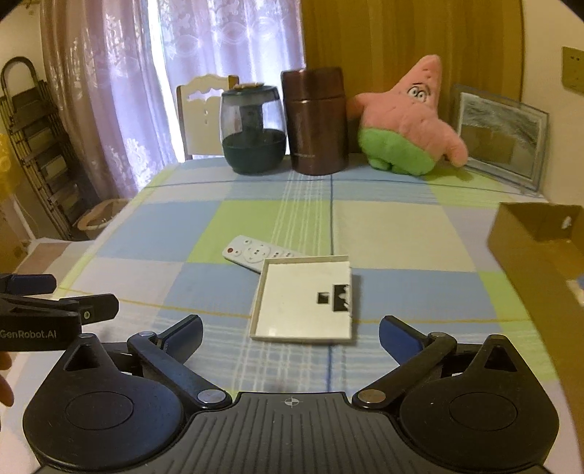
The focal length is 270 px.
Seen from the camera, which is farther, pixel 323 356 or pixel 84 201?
pixel 84 201

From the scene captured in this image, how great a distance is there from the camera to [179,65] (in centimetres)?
110.2

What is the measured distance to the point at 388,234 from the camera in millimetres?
326

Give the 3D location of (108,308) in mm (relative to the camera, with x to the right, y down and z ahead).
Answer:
(-131, 40, 163)

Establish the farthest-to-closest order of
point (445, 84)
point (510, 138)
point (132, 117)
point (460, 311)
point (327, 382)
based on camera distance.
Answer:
point (132, 117) > point (445, 84) > point (510, 138) > point (460, 311) > point (327, 382)

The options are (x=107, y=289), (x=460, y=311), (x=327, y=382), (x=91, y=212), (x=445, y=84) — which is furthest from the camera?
(x=91, y=212)

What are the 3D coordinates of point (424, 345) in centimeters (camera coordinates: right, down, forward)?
(4.9, 3.4, 8.7)

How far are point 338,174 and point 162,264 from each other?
1.070ft

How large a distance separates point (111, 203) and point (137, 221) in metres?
1.63

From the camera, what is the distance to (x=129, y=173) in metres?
1.53

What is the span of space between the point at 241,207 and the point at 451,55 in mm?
516

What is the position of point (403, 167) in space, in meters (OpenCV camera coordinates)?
(0.197, -0.147, 0.434)

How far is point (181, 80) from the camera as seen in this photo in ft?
3.80

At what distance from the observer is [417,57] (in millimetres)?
391

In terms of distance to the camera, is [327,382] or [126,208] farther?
[126,208]

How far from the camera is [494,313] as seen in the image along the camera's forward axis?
0.707 feet

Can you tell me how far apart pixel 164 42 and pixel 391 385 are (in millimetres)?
1629

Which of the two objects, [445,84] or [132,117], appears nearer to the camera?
[445,84]

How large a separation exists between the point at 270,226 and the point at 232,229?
0.05 m

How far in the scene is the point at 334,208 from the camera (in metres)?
0.38

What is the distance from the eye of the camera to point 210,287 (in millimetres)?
283

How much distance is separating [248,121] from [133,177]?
4.854 ft

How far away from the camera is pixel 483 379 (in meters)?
0.05
